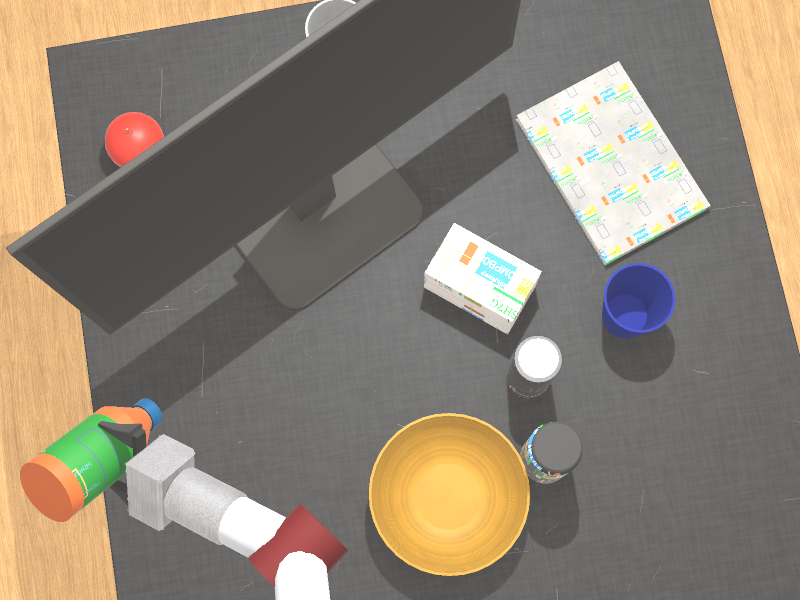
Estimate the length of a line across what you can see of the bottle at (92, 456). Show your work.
Physical size: about 14.7 cm
Edge pixels: (31, 502), (158, 408)
Size in pixels = sqrt((158 - 31)^2 + (502 - 408)^2) = 158 px
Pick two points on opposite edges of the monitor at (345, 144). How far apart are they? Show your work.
Physical size: about 58.1 cm
Edge pixels: (93, 320), (515, 26)
Size in pixels = sqrt((515 - 93)^2 + (320 - 26)^2) = 514 px
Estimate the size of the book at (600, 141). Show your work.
Physical size: about 22.2 cm
Edge pixels: (567, 88), (657, 235)
Size in pixels = sqrt((657 - 567)^2 + (235 - 88)^2) = 172 px
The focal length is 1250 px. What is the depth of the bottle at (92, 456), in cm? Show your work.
Depth = focal length * physical size / size in pixels = 1250 * 14.7 / 158 = 116.3 cm
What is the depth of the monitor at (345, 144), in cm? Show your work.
Depth = focal length * physical size / size in pixels = 1250 * 58.1 / 514 = 141.3 cm
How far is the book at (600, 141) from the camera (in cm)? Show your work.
Depth = focal length * physical size / size in pixels = 1250 * 22.2 / 172 = 161.3 cm
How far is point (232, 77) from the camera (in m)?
1.628
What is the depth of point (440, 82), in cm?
143.7
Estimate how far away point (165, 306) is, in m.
1.562
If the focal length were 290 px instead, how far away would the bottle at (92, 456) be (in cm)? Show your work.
Depth = focal length * physical size / size in pixels = 290 * 14.7 / 158 = 27.0 cm
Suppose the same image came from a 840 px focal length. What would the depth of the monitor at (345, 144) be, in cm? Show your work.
Depth = focal length * physical size / size in pixels = 840 * 58.1 / 514 = 94.9 cm
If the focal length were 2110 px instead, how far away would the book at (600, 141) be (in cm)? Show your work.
Depth = focal length * physical size / size in pixels = 2110 * 22.2 / 172 = 272.3 cm
